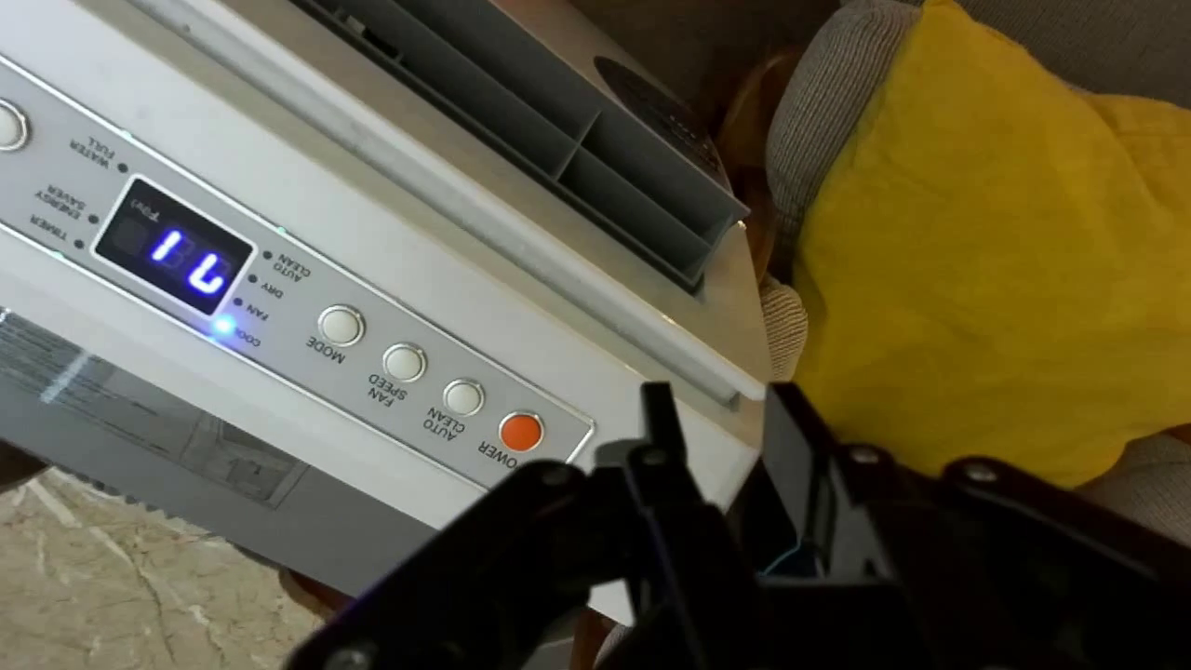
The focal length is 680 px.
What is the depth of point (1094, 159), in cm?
46.3
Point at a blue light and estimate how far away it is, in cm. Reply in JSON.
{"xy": [225, 324], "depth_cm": 23.6}
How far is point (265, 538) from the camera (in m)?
0.335
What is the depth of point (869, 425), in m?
0.623
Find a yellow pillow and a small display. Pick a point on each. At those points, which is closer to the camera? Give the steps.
Yellow pillow: pixel (994, 277), depth ≈ 51.6 cm
Small display: pixel (163, 240), depth ≈ 22.4 cm
Comparison: 22.4 < 51.6
Answer: small display
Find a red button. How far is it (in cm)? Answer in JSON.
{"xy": [523, 424], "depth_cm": 26.6}
